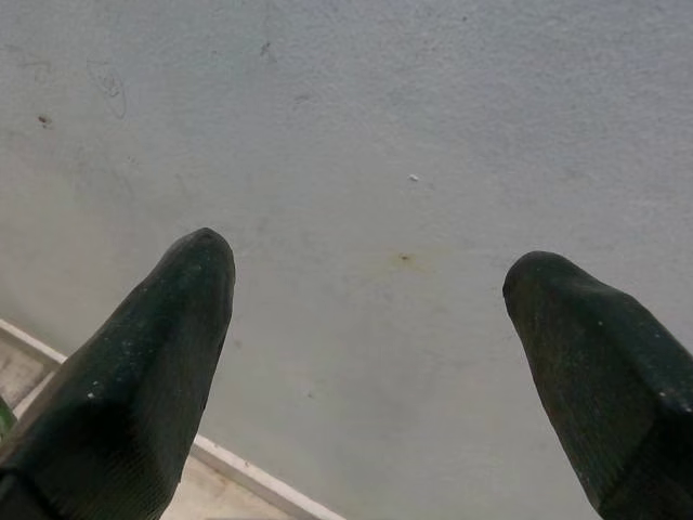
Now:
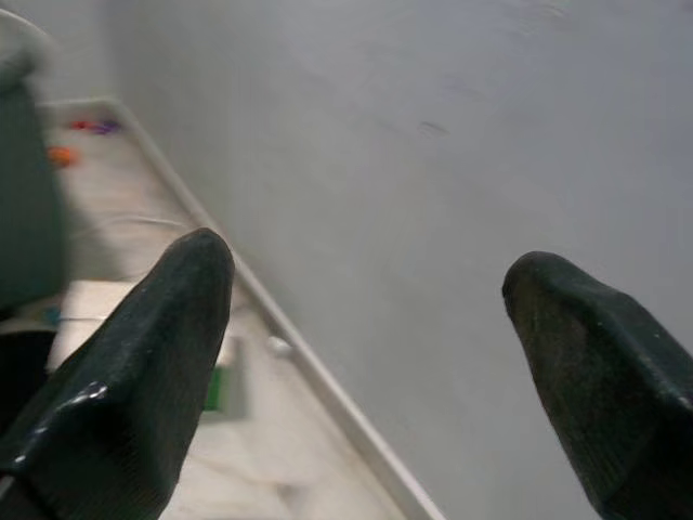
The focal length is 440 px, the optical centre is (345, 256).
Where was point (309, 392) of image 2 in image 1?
hidden
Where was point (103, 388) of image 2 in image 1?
on the gripper
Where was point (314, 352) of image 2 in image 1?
hidden
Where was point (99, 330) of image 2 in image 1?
on the gripper
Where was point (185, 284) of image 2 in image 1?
on the gripper
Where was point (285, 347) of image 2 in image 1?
hidden
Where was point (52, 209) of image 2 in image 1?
out of view
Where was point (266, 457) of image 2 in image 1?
hidden
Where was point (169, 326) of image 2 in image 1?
on the gripper
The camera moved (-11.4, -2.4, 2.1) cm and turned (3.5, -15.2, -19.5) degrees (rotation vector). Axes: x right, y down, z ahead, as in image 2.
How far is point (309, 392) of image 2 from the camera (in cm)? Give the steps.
Same point in image 1: hidden, so can't triangulate
Depth ≈ 97.2 cm
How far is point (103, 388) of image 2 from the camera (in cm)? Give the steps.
Same point in image 1: it moves with the camera, so can't triangulate
Depth ≈ 5.6 cm
